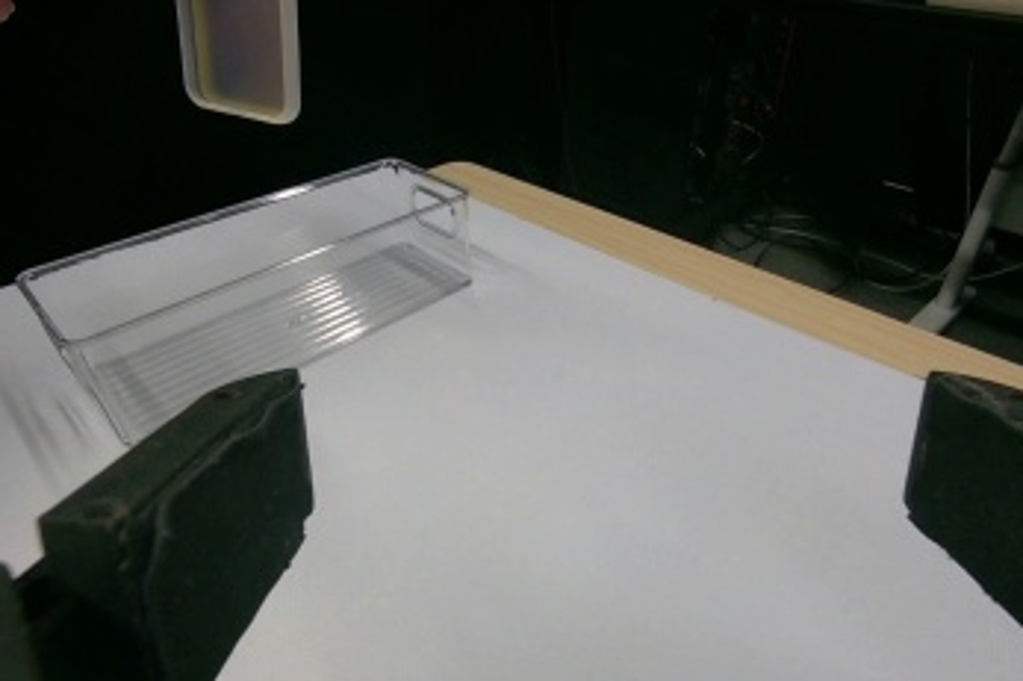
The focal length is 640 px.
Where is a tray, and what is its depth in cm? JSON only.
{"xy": [240, 328], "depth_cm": 43.8}
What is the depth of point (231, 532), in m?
0.068
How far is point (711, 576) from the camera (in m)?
0.284
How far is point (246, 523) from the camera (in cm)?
7.1
